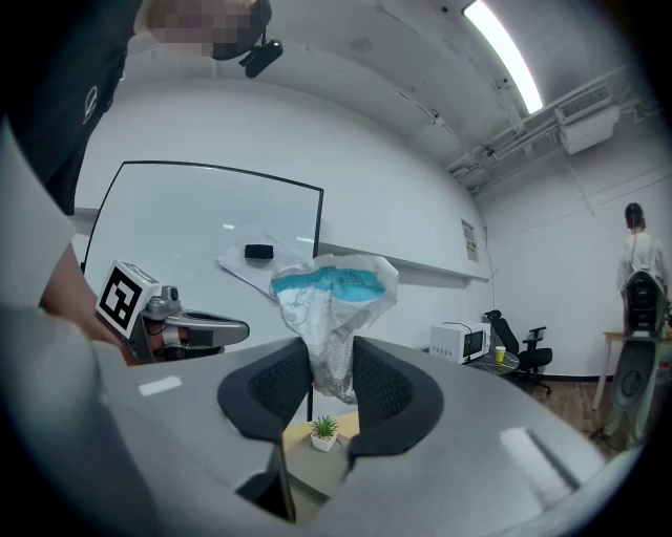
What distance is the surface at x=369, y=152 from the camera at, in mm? It's about 1264 millimetres away.
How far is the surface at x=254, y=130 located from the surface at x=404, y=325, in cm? That's roughly 192.5 centimetres.
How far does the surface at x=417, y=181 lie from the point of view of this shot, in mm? It's roughly 1476 millimetres from the lens.
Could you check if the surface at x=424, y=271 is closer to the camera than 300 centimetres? yes
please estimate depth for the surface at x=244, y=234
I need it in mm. 601 millimetres, roughly.
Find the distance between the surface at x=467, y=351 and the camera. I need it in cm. The camera is 83.9 centimetres from the surface at x=467, y=351.
